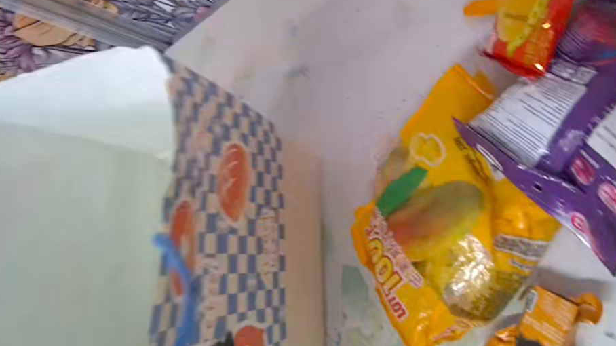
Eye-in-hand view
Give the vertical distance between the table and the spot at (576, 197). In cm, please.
5.4
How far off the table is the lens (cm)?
34.8
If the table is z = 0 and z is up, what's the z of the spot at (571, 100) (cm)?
5.8
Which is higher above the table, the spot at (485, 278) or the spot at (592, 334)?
spot at (485, 278)
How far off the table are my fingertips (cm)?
26.9
